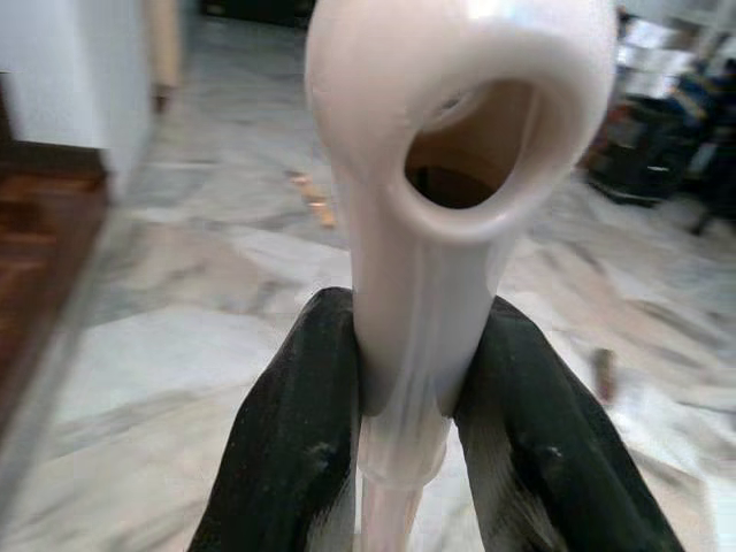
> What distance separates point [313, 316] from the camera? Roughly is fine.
0.08 metres
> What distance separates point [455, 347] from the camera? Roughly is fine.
0.07 metres
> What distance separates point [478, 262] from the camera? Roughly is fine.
0.06 metres
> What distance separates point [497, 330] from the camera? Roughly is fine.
0.08 metres
